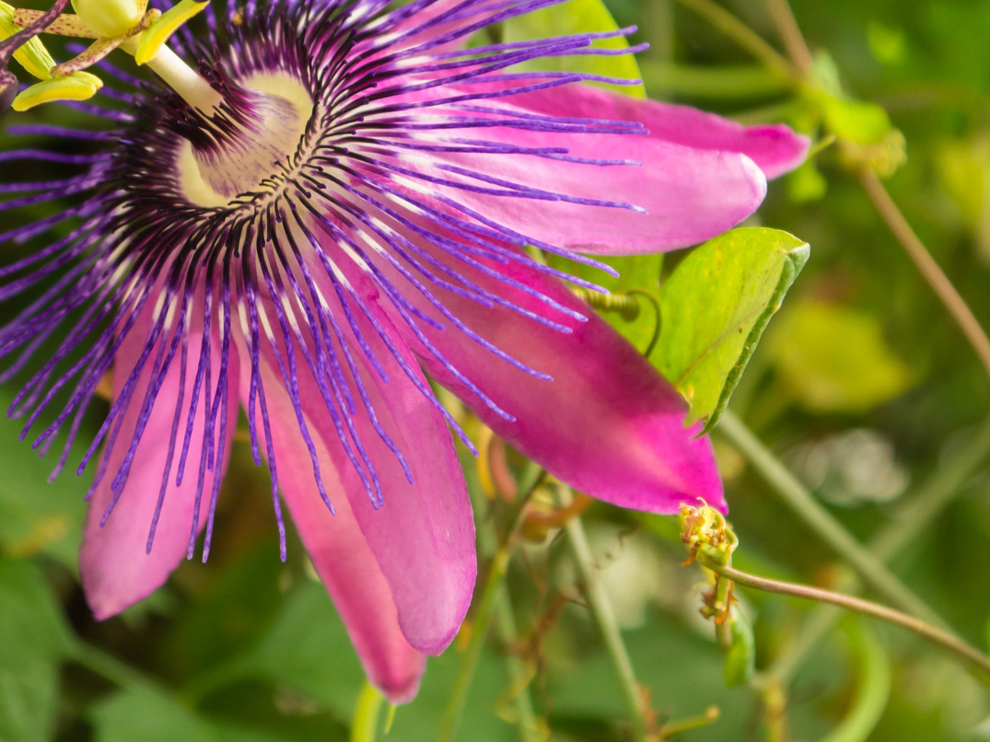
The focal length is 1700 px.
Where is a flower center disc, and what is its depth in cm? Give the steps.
Position in the image: (247, 140)
Opposite edges: (190, 201), (301, 84)
Apparent size = √((301 - 190)² + (201 - 84)²) = 161 px
Real size ≈ 1.8 cm
Distance = focal length × real size / apparent size = 1700 × 1.8 / 161 = 19.0 cm
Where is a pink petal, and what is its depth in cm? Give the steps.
Position in the image: (578, 403)
Opposite edges: (394, 279), (724, 505)
Apparent size = √((724 - 394)² + (505 - 279)²) = 400 px
Real size ≈ 3.9 cm
Distance = focal length × real size / apparent size = 1700 × 3.9 / 400 = 16.6 cm
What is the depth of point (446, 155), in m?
0.175
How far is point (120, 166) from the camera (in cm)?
19.3
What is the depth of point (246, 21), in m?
0.201
